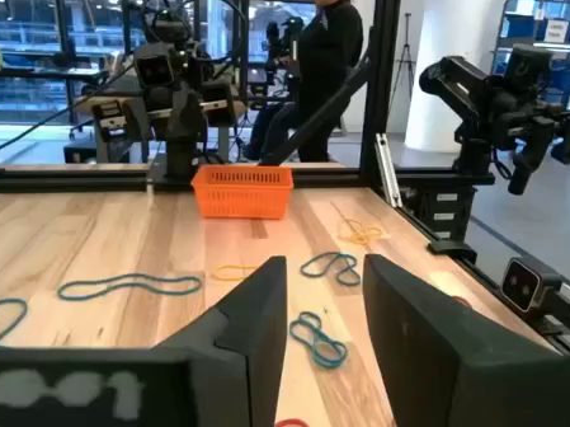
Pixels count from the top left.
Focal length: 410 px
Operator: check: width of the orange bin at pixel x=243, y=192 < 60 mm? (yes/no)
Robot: No.
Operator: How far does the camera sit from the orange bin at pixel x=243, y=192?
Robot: Around 62 cm.
